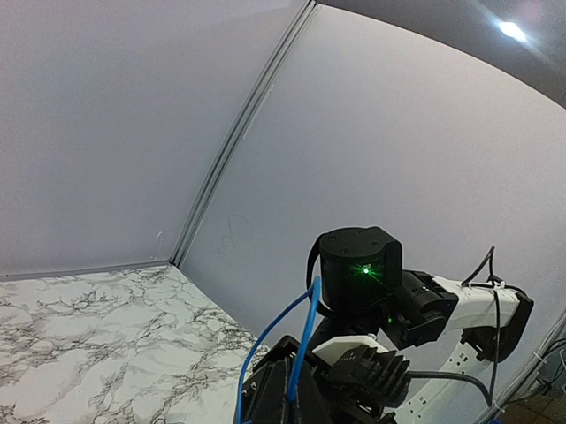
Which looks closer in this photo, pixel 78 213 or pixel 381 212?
pixel 78 213

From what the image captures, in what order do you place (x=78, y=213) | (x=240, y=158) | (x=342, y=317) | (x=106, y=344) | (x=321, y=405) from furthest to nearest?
(x=240, y=158), (x=78, y=213), (x=106, y=344), (x=342, y=317), (x=321, y=405)

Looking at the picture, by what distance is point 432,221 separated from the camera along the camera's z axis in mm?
640

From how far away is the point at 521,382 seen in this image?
19.49 inches

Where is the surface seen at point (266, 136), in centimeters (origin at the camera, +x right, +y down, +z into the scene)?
(-6.2, -23.2, 82.8)

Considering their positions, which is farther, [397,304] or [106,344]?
[106,344]

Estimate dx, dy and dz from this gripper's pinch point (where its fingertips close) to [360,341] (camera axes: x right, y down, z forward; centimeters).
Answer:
(5.7, 4.6, 12.9)

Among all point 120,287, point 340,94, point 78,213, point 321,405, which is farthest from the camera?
point 340,94

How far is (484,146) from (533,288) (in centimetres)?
36.0

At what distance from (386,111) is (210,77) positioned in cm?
45.0

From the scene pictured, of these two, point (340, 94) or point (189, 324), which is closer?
point (189, 324)

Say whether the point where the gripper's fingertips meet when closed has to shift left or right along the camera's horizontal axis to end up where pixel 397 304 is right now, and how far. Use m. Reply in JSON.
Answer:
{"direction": "right", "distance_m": 0.104}

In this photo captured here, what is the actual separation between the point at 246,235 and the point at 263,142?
0.27 meters

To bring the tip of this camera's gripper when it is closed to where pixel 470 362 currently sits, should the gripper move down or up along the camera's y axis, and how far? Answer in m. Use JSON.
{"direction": "down", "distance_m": 0.180}

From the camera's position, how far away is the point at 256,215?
83.2 cm

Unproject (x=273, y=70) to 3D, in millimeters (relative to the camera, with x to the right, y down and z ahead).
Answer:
(-44, -441, 818)

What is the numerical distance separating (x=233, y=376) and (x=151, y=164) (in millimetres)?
525

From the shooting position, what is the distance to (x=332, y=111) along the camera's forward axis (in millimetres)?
749

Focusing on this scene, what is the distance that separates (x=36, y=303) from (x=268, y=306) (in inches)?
23.05

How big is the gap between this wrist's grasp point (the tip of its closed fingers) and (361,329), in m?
0.18

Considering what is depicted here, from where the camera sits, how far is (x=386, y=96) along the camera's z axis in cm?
69.0

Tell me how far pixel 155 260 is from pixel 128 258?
10.5 cm

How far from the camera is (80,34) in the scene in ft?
1.18

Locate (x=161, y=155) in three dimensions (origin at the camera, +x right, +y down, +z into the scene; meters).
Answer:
(-0.313, -0.154, 0.679)

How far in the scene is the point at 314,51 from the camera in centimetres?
77.6

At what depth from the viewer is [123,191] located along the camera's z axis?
632 mm

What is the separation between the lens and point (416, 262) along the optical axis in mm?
651
